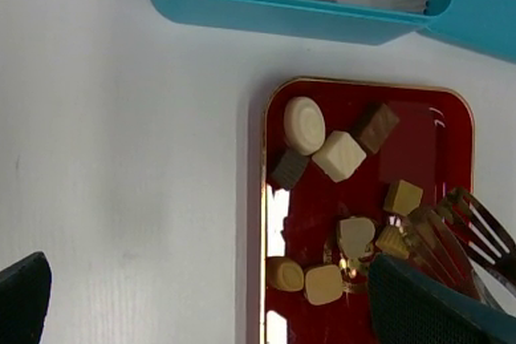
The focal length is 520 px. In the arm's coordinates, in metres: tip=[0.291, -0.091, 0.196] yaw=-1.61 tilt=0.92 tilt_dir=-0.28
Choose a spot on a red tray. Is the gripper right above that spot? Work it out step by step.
Red tray: pixel (308, 342)
Where the gripper would land: (123, 236)
Offset right in the picture ≈ 0.128 m
Offset up in the picture ≈ -0.075 m
Picture right, in the arm's axes = (cos(yaw), sin(yaw)) = (cos(-1.61), sin(-1.61)) = (-0.039, -0.999)
Picture up, in the arm's axes = (-sin(yaw), cos(yaw)) = (0.999, -0.039)
Move = offset right × picture right + offset up × picture up = 0.128 × (-0.039, -0.999) + (-0.075) × (0.999, -0.039) = (-0.080, -0.125) m
New position = tip + move = (0.291, -0.091) + (-0.080, -0.125) = (0.211, -0.216) m
Length of the move = √((-0.080)² + (-0.125)²) = 0.148 m
Lined up (within 0.02 m)? 0.148 ≥ 0.02, so no
